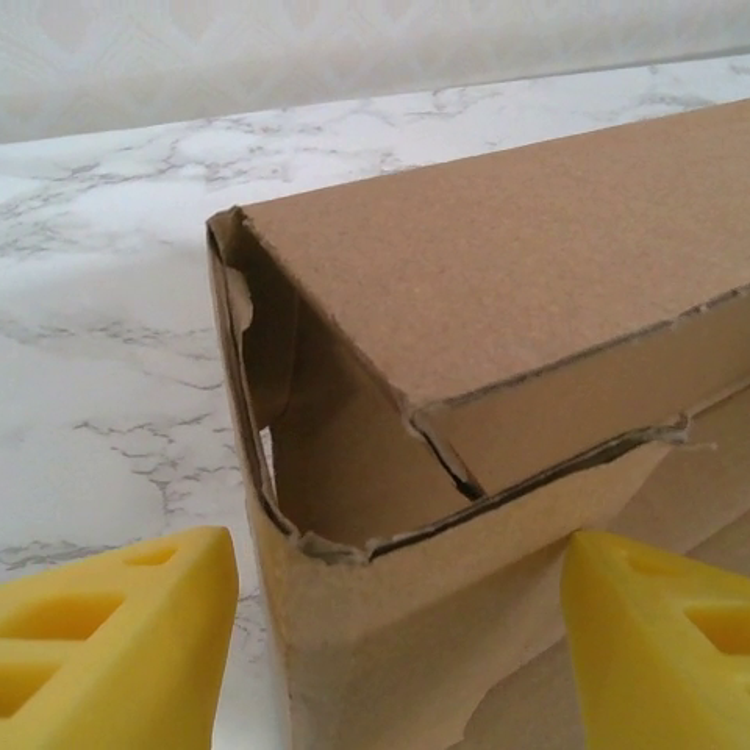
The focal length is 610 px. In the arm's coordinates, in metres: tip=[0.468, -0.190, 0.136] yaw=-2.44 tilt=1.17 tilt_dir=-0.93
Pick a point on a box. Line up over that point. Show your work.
Box: at (553, 266)
Spot straight below the gripper: (341, 698)
Error right in the image ~ 0.018 m
Error up in the image ~ 0.035 m
Image right, in the arm's axes = (cos(yaw), sin(yaw)) = (cos(-2.44), sin(-2.44)) = (-0.764, -0.645)
Image up, in the arm's axes = (-sin(yaw), cos(yaw)) = (0.645, -0.764)
Move = error right * image right + error up * image up = 0.018 * (-0.764, -0.645) + 0.035 * (0.645, -0.764) = (0.009, -0.038) m
Goal = tip + move = (0.468, -0.190) + (0.009, -0.038) = (0.477, -0.228) m
Distance to move = sqrt(0.009**2 + (-0.038)**2) = 0.039 m
Lined up before the move (within 0.02 m)? 0.039 >= 0.02, so no
